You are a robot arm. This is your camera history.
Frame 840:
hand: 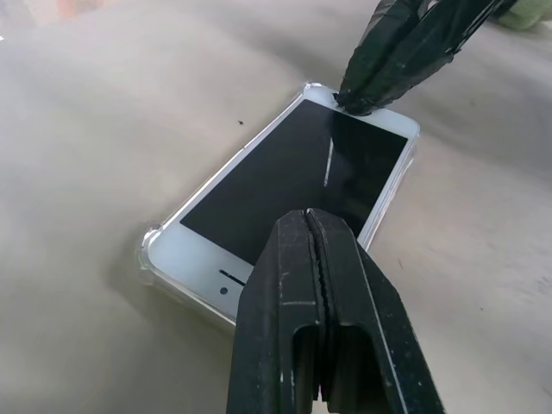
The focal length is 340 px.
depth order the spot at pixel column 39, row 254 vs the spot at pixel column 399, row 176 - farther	The spot at pixel column 399, row 176.
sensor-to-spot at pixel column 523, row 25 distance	266 mm.
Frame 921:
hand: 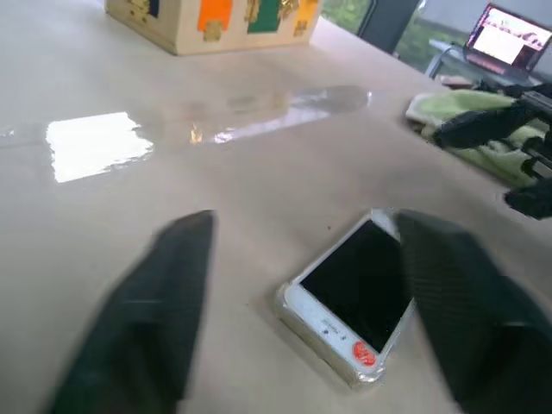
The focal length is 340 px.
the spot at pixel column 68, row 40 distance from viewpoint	303 mm.
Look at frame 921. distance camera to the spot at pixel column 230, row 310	150 mm.
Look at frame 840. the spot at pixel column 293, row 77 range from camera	174 mm.
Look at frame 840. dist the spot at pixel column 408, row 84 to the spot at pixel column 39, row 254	142 mm.
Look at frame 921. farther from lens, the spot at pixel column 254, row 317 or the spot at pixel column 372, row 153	The spot at pixel column 372, row 153.
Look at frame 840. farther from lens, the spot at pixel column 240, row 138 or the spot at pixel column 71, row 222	The spot at pixel column 240, row 138.
